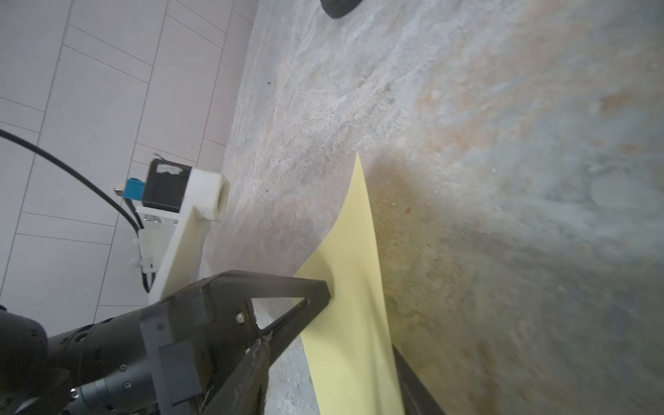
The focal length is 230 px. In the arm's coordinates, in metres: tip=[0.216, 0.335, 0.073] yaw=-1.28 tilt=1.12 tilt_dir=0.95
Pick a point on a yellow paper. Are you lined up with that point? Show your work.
Yellow paper: at (344, 358)
Spot straight below the gripper: (410, 340)
Offset right in the image ≈ -0.047 m
Offset up in the image ≈ -0.014 m
Image right, in the arm's axes = (cos(yaw), sin(yaw)) = (cos(-1.28), sin(-1.28)) = (0.287, -0.958)
Image up, in the arm's axes = (-sin(yaw), cos(yaw)) = (0.958, 0.287)
Move = offset right × image right + offset up × image up = -0.047 × (0.287, -0.958) + (-0.014) × (0.958, 0.287) = (-0.027, 0.041) m
New position = tip + move = (0.216, 0.335) + (-0.027, 0.041) = (0.189, 0.376) m
Length of the move = √((-0.027)² + 0.041²) = 0.049 m
Lined up (within 0.02 m)? 0.049 ≥ 0.02, so no
